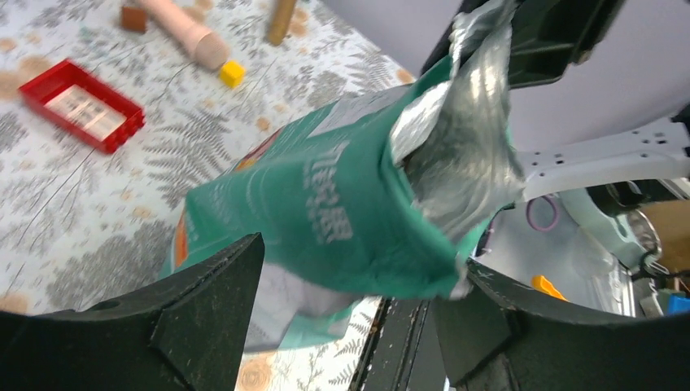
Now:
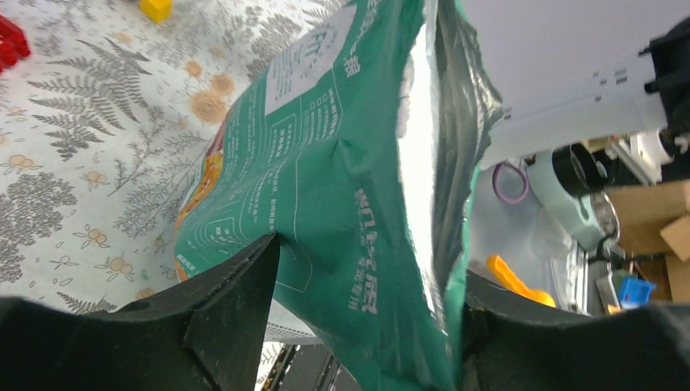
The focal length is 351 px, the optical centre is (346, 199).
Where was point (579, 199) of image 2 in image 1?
[615, 217]
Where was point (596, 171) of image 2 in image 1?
[628, 188]
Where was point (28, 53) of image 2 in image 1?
[143, 124]
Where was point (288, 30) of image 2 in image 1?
[335, 84]
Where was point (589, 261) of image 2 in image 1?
[632, 278]
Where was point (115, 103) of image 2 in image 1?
[205, 158]
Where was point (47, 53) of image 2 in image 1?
[154, 123]
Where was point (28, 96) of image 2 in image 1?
[143, 159]
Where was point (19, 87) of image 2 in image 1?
[136, 152]
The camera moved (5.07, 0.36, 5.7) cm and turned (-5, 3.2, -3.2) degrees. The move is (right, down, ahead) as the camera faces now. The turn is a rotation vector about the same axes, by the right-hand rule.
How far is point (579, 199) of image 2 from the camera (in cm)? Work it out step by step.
Same point in image 1: (615, 217)
Lens distortion: small
With the camera's turn undone = (615, 217) rotated by (5, -3.2, 3.2) degrees = (584, 200)
Shift in x = 584 - 579 = 5 px, too small to triangulate
Depth by eye ≈ 77.6 cm
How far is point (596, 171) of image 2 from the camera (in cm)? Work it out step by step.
Same point in image 1: (628, 188)
Lens distortion: small
With the camera's turn undone = (628, 188) rotated by (5, -3.2, 3.2) degrees = (599, 173)
Shift in x = 599 - 596 = 3 px, too small to triangulate
Depth by eye ≈ 79.6 cm
